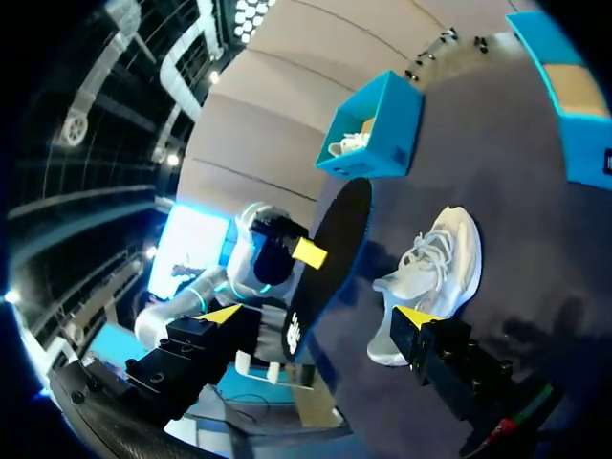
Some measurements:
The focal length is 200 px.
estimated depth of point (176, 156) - 176 inches
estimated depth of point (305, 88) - 66 inches
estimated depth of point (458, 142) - 13 inches
